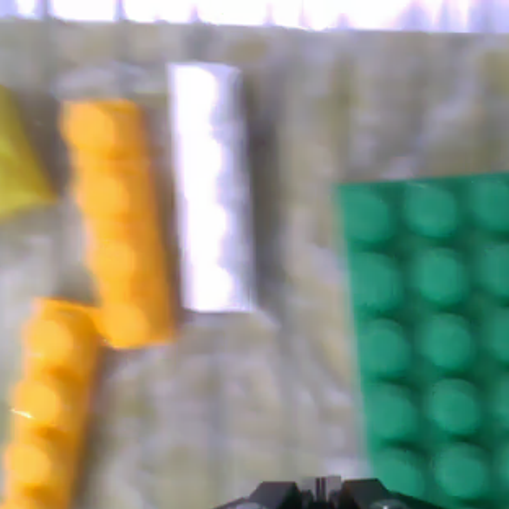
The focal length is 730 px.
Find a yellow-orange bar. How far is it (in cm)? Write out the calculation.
Location: (101, 123)
Edges: (98, 100), (145, 345)
Size in the image = sqrt((145 - 98)^2 + (345 - 100)^2) = 249 px
Physical size: about 12.5 cm
Depth = focal length * physical size / size in the image = 730 * 12.5 / 249 = 36.6 cm
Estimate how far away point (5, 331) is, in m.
0.409
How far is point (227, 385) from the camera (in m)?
0.415
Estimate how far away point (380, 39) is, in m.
0.406
